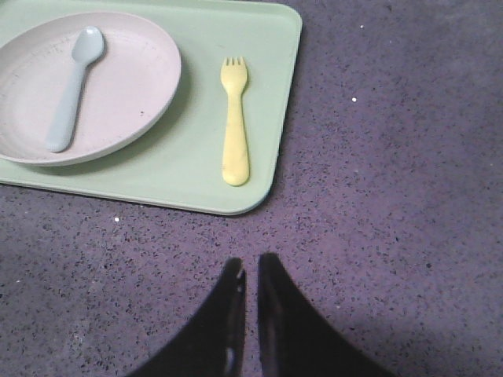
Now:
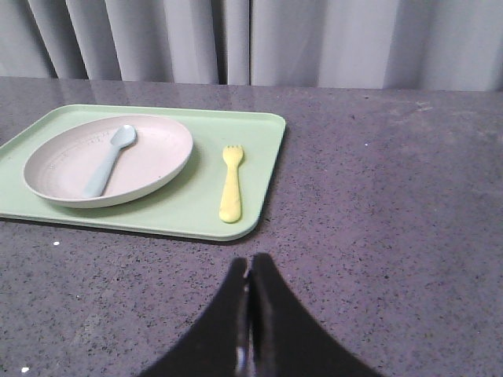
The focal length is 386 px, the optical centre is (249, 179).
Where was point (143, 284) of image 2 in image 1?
[136, 274]
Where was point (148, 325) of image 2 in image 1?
[147, 332]
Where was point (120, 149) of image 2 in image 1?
[86, 67]
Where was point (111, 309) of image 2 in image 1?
[102, 310]
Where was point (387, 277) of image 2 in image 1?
[429, 266]
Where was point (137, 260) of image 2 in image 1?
[127, 239]
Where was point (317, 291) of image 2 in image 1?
[345, 286]
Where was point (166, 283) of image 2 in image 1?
[164, 272]
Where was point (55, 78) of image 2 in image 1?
out of view
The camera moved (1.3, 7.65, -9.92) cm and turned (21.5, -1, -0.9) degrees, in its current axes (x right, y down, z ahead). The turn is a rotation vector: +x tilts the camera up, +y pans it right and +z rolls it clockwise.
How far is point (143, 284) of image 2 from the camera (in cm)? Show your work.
Same point in image 1: (136, 274)
Lens distortion: small
Corrected for the turn = (136, 274) rotated by (-21.5, 1, 0.9) degrees = (120, 449)
Parallax in y = 449 - 284 = 165 px
Pixels from centre = 449 - 179 = 270 px
Depth = (focal length * move down - pixels from centre * move ahead) / parallax = (386 * 7.65 - 270 * (-9.92)) / 165 = (2952.9 - (-2678.4)) / 165 = 5631.3 / 165 = 34.1 cm
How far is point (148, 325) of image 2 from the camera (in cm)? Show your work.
Same point in image 1: (147, 332)
Lens distortion: small
Corrected for the turn = (147, 332) rotated by (-21.5, 1, 0.9) degrees = (123, 537)
Parallax in y = 537 - 325 = 212 px
Pixels from centre = 537 - 179 = 358 px
Depth = (focal length * move down - pixels from centre * move ahead) / parallax = (386 * 7.65 - 358 * (-9.92)) / 212 = (2952.9 - (-3551.36)) / 212 = 6504.26 / 212 = 30.7 cm
